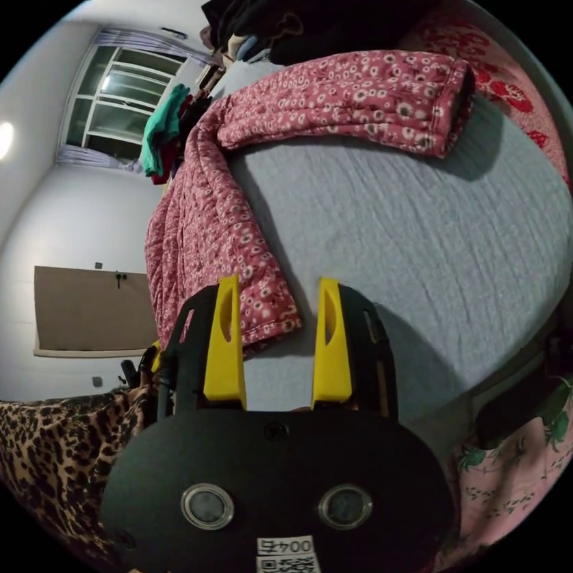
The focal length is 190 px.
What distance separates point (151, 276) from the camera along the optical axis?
42.1 centimetres

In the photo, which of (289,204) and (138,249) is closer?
(289,204)

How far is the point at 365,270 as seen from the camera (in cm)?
14.6

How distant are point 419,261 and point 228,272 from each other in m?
0.184

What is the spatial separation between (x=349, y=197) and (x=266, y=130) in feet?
0.487

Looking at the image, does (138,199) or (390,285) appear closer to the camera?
(390,285)

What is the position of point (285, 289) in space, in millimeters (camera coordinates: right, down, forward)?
(-1, 3, 182)

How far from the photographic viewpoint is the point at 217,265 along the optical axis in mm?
234

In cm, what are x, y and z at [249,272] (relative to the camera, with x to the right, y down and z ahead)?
(-3.7, -1.4, 18.7)

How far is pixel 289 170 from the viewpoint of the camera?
20.8 centimetres

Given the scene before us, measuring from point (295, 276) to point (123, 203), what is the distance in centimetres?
370.1

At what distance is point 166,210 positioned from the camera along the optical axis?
477 millimetres

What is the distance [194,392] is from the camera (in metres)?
0.059

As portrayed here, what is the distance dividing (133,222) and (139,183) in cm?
88.4

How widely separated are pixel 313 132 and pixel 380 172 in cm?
7.9

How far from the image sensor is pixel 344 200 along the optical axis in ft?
0.524

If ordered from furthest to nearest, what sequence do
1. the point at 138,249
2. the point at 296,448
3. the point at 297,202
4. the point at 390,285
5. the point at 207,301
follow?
the point at 138,249
the point at 297,202
the point at 390,285
the point at 207,301
the point at 296,448

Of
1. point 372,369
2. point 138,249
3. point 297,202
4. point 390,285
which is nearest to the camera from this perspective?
point 372,369

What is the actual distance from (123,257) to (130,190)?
4.260ft

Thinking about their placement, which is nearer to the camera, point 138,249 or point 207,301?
point 207,301

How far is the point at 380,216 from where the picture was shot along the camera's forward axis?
0.452ft

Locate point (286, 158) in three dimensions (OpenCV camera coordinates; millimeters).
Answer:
(1, -164, 212)

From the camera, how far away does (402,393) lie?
11.7 cm
